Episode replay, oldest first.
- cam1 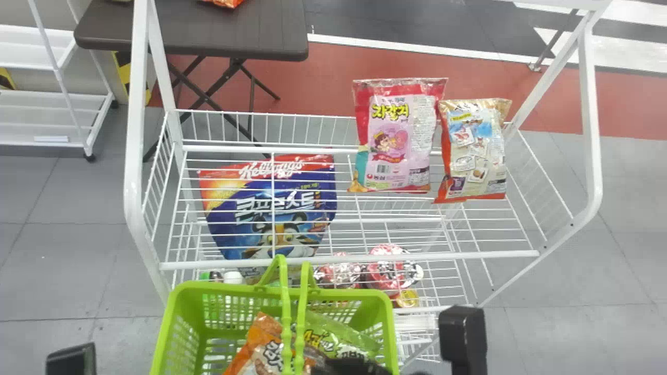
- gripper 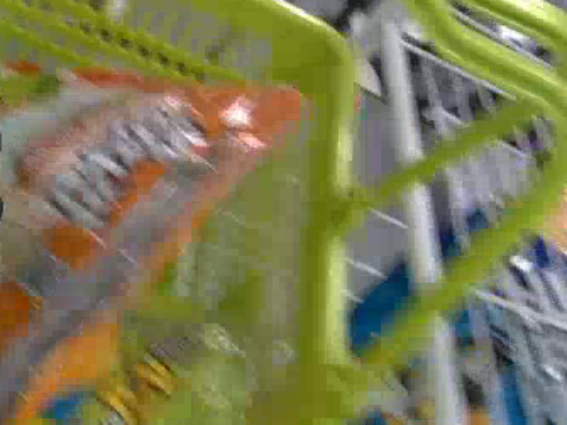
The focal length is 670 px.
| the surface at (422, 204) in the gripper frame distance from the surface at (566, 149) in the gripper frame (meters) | 0.162 |
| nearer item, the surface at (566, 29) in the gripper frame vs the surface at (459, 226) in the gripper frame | surface at (566, 29) in the gripper frame |
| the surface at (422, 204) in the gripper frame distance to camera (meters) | 0.322 |
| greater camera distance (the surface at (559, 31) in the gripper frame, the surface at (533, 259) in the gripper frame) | surface at (533, 259) in the gripper frame |
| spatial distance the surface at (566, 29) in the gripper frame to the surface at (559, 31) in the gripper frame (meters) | 0.003 |
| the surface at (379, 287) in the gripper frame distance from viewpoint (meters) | 0.512 |
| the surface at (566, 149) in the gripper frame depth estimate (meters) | 0.160 |
